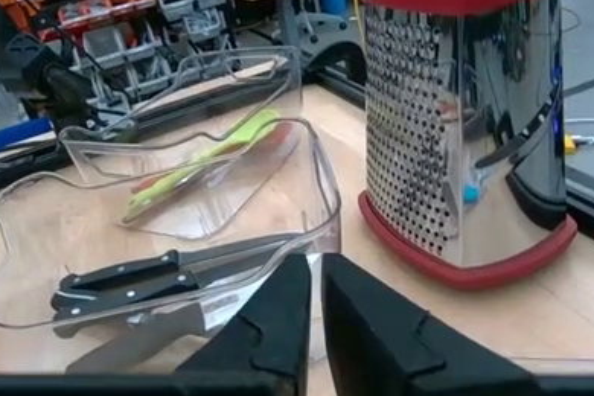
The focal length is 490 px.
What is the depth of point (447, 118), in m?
0.295
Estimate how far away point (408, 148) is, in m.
0.332
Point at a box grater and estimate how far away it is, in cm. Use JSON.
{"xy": [466, 86], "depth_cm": 28.2}
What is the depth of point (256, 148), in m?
0.570
